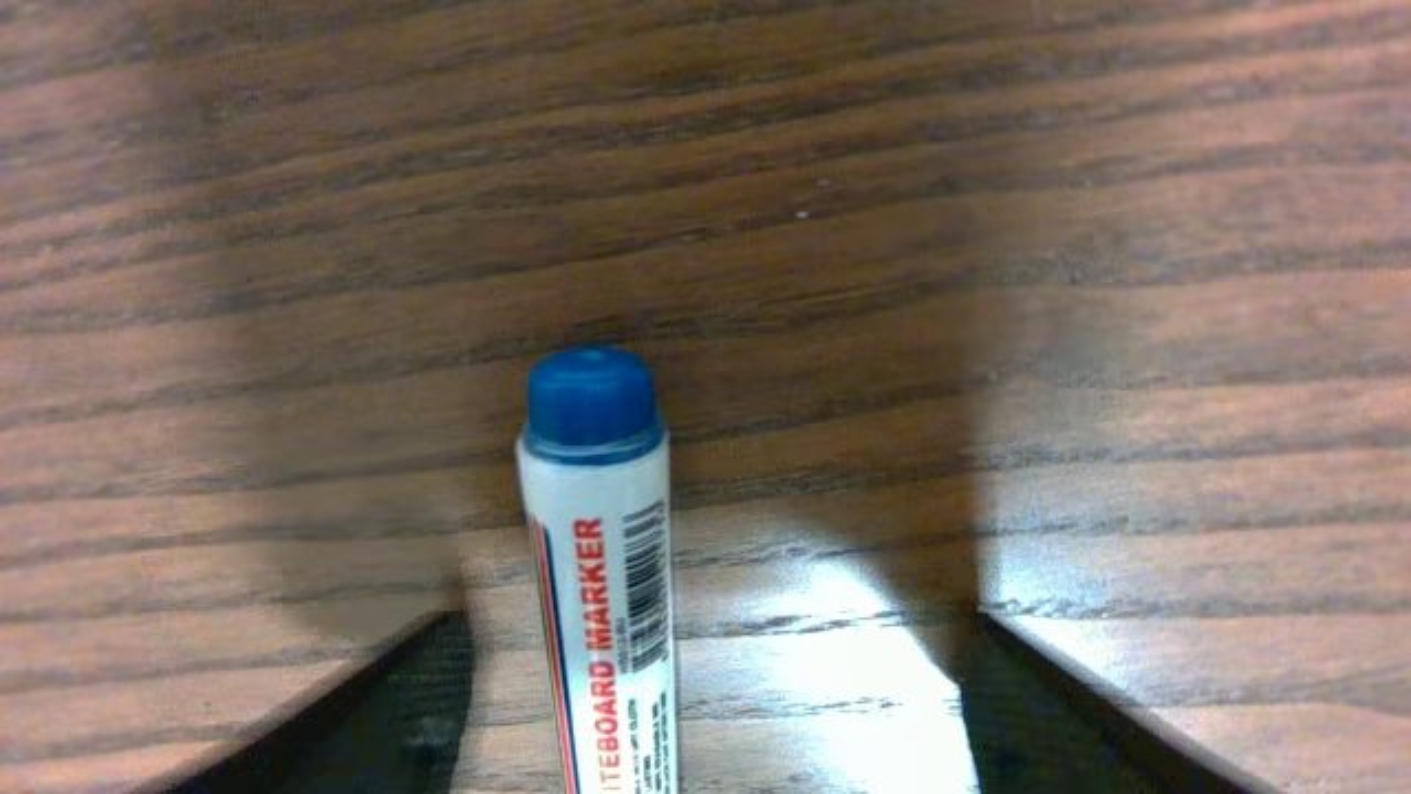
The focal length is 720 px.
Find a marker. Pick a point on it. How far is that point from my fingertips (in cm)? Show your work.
Where the fingertips would meet: at (703, 652), depth ≈ 9.5 cm
Marker: at (596, 596), depth ≈ 7.5 cm
Ahead = object depth - fingertip depth = 7.5 - 9.5 = -2.0 cm
Right of the fingertips ≈ -1.1 cm
Down from the fingertips ≈ -1.3 cm
Distance = sqrt(ahead^2 + right^2 + down^2) = sqrt((-2.0)^2 + (-1.1)^2 + (-1.3)^2) = 2.6 cm
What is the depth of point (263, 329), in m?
0.08
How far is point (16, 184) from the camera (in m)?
0.08
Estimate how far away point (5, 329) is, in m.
0.08
